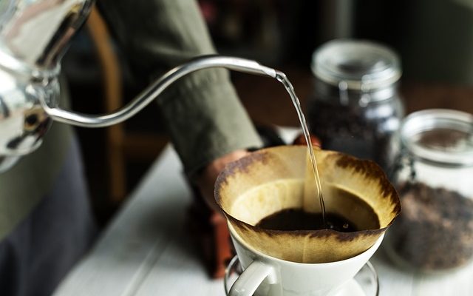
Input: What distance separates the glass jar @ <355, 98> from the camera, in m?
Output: 0.964 m
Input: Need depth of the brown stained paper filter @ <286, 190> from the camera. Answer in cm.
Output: 69.7 cm
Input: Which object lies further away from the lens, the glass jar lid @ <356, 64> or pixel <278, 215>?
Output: the glass jar lid @ <356, 64>
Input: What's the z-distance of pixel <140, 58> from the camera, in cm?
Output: 88.1 cm
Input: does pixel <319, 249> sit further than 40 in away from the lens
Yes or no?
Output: no
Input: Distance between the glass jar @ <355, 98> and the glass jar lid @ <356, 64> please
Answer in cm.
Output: 5.4 cm
